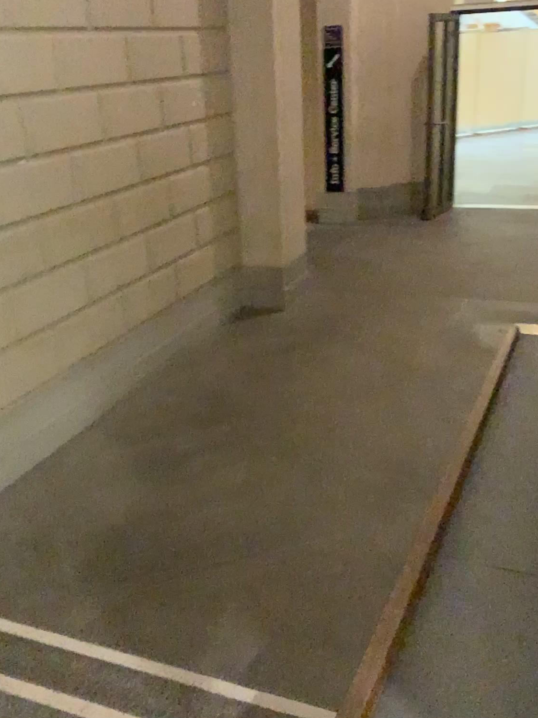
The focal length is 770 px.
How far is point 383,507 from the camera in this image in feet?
11.2

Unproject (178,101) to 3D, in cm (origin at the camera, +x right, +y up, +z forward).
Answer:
(-58, 166, 495)

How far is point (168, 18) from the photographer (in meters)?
4.73

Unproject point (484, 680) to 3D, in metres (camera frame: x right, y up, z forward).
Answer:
(0.55, -0.83, 2.00)

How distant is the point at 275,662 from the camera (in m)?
2.54

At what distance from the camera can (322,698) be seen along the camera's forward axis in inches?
93.8

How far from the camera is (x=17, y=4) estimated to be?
3.44 metres

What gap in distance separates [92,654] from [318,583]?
0.90m

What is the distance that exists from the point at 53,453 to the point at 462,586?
2.35 meters

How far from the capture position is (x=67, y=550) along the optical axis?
10.5 ft

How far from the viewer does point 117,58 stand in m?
4.23

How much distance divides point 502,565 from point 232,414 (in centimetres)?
210

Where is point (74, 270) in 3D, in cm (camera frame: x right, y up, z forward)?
(-104, 47, 408)

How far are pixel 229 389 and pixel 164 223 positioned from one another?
1.18m

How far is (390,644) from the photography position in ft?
6.87

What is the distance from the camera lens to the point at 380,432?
4067mm

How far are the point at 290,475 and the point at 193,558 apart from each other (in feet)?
2.46

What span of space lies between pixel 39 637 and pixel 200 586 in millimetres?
636
